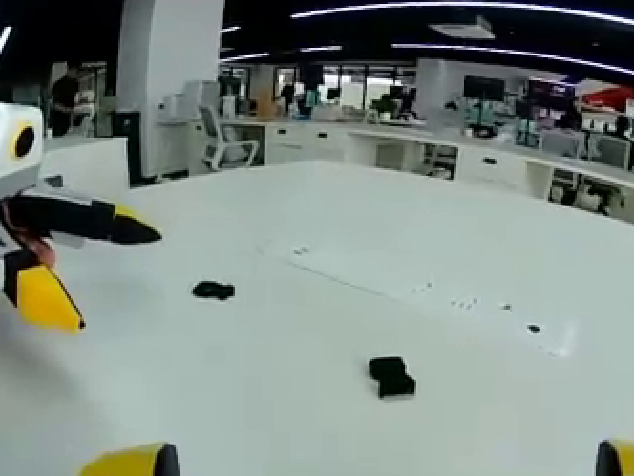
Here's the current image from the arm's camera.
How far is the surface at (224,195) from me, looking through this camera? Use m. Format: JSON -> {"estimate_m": 0.619}
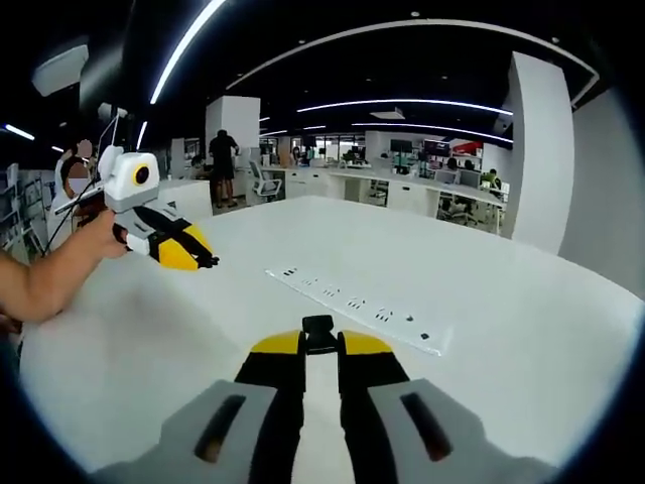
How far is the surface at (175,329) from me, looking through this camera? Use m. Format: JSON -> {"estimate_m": 0.204}
